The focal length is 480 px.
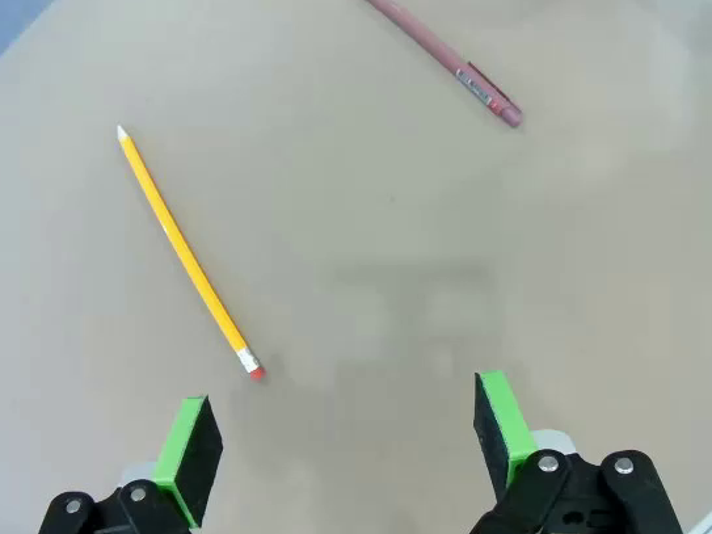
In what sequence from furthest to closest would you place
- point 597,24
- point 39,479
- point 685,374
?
1. point 39,479
2. point 597,24
3. point 685,374

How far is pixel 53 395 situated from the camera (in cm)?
27.1

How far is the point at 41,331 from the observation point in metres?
0.277

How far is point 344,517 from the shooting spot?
24.2cm

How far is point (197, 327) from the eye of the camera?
10.31 inches

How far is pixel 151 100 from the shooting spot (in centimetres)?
28.0

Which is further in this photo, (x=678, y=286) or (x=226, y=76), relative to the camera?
(x=226, y=76)

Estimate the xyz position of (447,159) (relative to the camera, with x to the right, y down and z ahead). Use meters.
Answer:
(0.050, -0.058, 0.253)

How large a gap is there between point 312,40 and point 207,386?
21.6 cm

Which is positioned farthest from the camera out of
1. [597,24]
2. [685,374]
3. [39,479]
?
[39,479]

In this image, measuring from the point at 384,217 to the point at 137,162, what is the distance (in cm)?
15.6

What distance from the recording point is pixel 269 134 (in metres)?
0.267

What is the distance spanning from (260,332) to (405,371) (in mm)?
82

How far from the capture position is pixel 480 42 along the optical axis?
0.256 meters

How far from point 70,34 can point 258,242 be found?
0.244m

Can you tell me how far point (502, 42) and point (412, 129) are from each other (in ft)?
0.265

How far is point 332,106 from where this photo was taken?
10.37 inches

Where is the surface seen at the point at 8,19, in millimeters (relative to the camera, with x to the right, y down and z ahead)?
(-318, -229, 311)

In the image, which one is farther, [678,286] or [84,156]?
[84,156]

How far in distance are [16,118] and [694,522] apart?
566 mm

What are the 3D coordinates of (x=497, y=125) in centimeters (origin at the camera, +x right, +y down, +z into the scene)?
(8.0, -7.9, 25.1)

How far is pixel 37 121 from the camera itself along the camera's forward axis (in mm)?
294

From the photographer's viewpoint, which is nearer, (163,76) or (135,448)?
(135,448)
